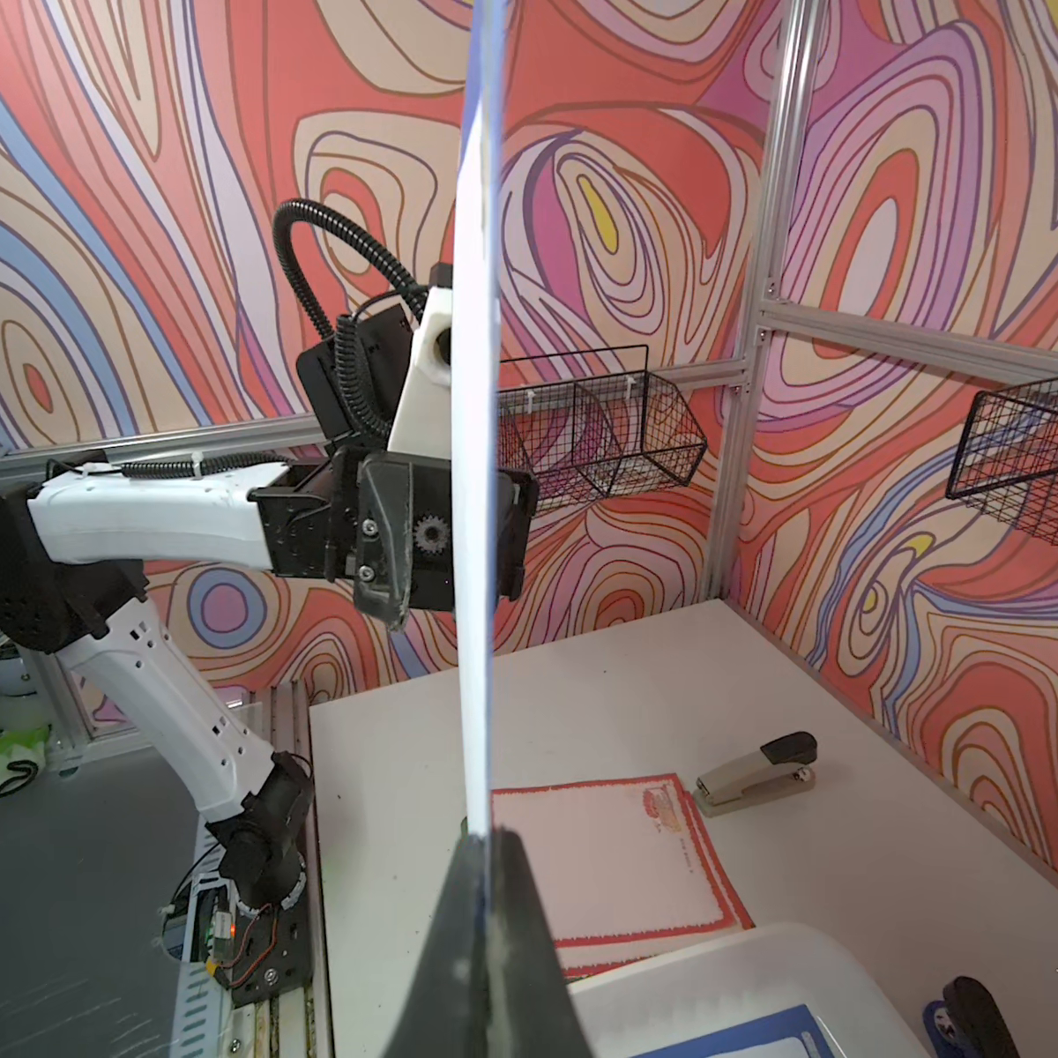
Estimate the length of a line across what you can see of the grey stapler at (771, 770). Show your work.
Real size ~ 15.2 cm
Endpoints: (695, 796), (817, 755)
Size in the image = sqrt((817 - 695)**2 + (796 - 755)**2) = 129 px
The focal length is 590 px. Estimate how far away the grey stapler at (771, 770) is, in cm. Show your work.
Distance from the camera = focal length * real size / size in the image = 590 * 15.2 / 129 = 69.5 cm
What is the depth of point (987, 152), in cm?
58.9
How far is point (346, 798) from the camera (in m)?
0.714
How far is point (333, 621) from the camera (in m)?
0.881
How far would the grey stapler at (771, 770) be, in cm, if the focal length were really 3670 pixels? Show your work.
Distance from the camera = focal length * real size / size in the image = 3670 * 15.2 / 129 = 432.4 cm
